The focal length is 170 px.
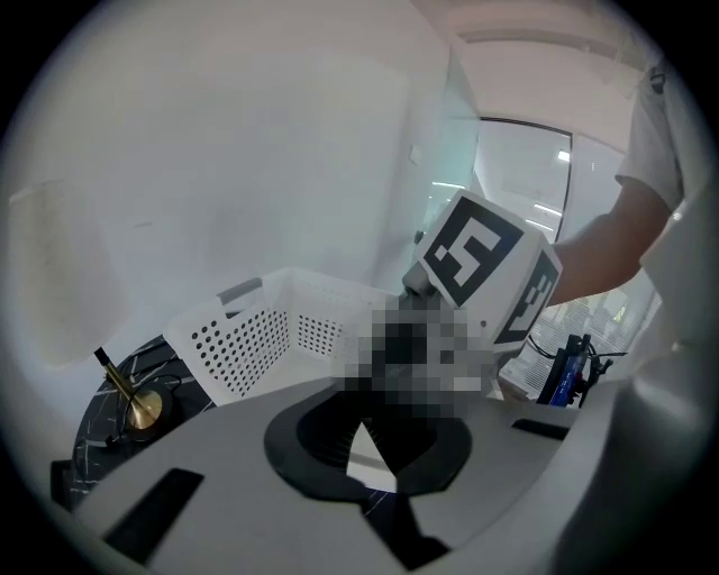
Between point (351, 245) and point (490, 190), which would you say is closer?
point (351, 245)

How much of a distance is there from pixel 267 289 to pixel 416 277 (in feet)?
0.833

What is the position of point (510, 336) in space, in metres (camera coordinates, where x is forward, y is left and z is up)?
(0.075, -0.084, -0.026)

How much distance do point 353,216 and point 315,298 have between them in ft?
1.534

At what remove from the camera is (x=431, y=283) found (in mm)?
113

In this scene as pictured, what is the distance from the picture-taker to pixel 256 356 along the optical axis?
0.894 ft

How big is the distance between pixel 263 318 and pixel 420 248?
11.01 inches

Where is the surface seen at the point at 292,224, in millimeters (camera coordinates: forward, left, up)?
(514, 222, 215)

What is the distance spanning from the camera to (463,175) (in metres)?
1.127

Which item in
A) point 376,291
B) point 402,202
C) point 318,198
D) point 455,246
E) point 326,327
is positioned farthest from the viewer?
point 402,202

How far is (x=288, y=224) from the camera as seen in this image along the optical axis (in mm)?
504

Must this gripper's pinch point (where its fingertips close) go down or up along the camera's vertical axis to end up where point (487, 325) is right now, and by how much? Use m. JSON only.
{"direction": "up", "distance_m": 0.035}

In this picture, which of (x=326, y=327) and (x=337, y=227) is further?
(x=337, y=227)

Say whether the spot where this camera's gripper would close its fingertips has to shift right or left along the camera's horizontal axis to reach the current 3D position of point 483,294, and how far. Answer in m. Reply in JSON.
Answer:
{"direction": "right", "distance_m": 0.057}

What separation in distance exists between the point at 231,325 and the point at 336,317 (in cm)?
19.1

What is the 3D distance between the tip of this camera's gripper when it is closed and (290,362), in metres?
0.321

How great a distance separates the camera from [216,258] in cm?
38.6

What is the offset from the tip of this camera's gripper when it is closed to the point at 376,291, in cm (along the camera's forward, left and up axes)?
(20.3, -2.3, 4.9)

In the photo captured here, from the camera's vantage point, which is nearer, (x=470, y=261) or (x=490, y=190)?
(x=470, y=261)

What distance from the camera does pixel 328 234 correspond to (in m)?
0.628

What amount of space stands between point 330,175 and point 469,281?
2.011ft

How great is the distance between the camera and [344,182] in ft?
1.881

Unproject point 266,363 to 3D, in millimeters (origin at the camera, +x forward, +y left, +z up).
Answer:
(304, 190, -151)

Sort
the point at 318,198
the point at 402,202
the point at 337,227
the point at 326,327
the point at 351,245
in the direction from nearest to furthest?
the point at 326,327 < the point at 318,198 < the point at 337,227 < the point at 351,245 < the point at 402,202

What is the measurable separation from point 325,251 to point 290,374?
1.528ft

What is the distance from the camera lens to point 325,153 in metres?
0.472

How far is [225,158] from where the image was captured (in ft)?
0.972
